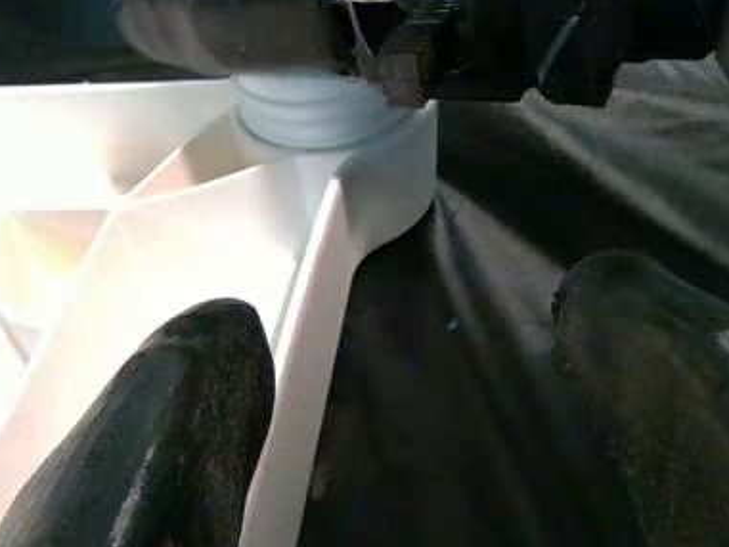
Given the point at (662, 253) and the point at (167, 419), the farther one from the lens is the point at (662, 253).
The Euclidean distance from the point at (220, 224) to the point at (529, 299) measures 3.2 inches.
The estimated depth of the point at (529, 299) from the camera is 8.1 inches.
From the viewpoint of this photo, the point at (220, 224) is 7.6 inches away.
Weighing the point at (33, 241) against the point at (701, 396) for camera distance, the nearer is the point at (701, 396).
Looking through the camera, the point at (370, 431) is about 7.3 inches away.
